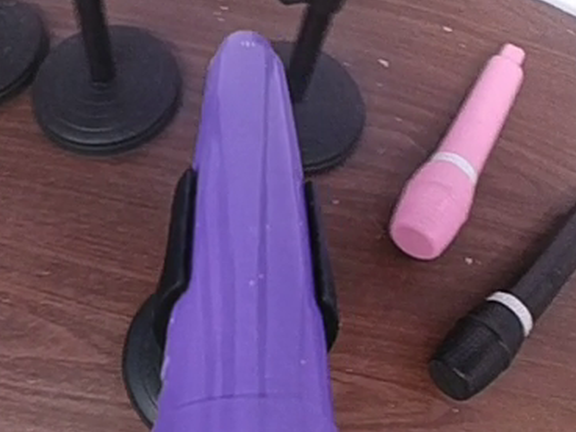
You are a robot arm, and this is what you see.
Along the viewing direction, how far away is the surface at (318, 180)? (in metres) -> 0.370 m
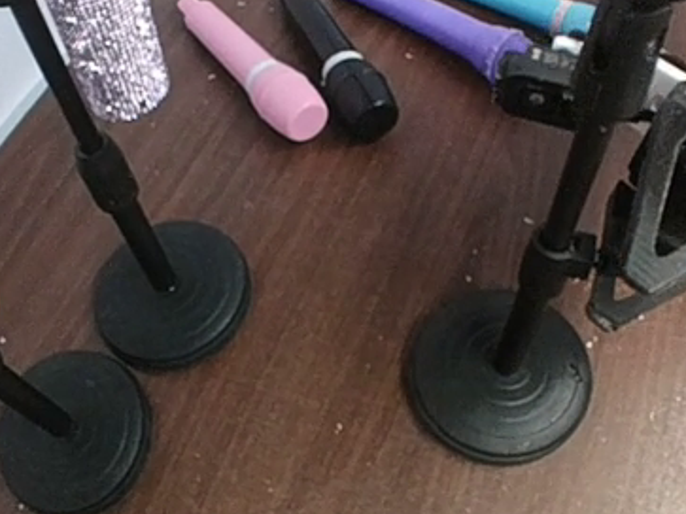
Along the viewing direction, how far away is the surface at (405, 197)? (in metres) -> 0.454 m
